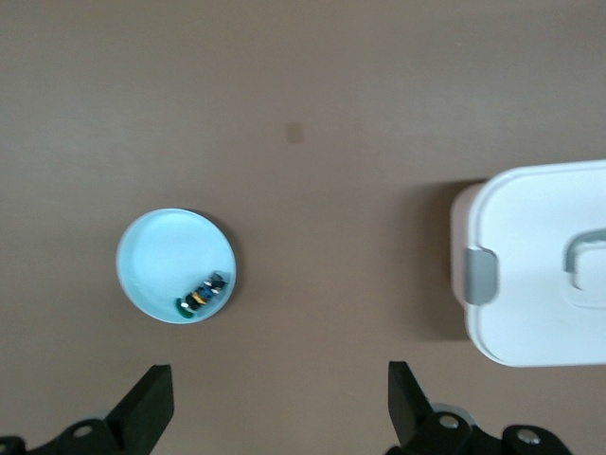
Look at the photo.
the light blue plate near (171, 248) - width: 7.3 inches.
